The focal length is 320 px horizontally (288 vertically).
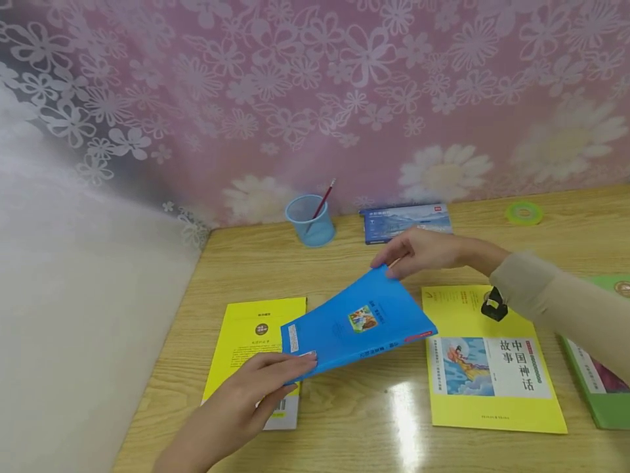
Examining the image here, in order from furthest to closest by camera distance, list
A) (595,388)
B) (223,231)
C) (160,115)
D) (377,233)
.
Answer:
(223,231), (377,233), (160,115), (595,388)

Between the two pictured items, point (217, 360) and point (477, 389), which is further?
point (217, 360)

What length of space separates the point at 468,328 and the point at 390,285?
14.9 cm

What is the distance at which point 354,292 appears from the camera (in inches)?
20.70

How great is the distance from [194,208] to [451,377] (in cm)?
66.2

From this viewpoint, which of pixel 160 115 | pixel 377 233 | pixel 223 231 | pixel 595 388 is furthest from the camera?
pixel 223 231

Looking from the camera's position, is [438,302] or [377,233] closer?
[438,302]

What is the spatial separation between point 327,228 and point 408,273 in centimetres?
28.1

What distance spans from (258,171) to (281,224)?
0.607 feet

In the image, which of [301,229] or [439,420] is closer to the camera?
[439,420]

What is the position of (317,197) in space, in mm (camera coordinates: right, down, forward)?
(8, -97, 707)

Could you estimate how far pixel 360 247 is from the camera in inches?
26.58

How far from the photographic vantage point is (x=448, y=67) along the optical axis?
438mm

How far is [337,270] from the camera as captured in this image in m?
0.65

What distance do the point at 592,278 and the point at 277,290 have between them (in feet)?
1.89

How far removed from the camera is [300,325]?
0.53 metres

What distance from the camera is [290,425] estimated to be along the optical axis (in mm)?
483

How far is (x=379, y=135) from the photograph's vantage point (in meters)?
0.54

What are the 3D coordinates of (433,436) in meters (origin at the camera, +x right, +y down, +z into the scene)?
(0.162, 0.304, 0.417)

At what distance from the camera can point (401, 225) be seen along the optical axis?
663 millimetres

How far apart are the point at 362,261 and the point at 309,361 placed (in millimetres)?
287

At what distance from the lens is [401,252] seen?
1.587ft

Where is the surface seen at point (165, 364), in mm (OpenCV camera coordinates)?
(-273, 262, 615)
